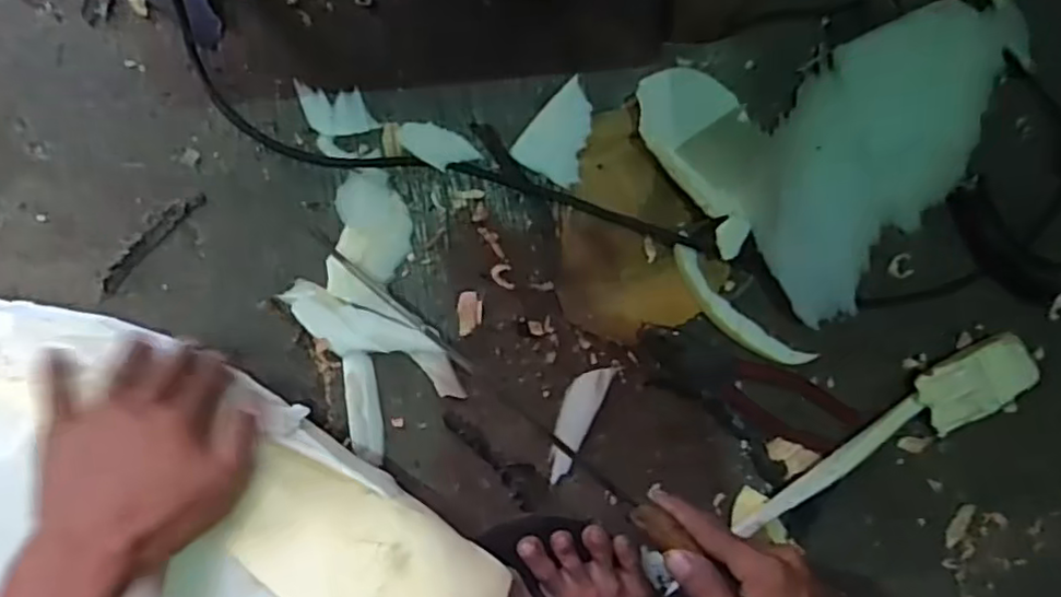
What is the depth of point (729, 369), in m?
0.56
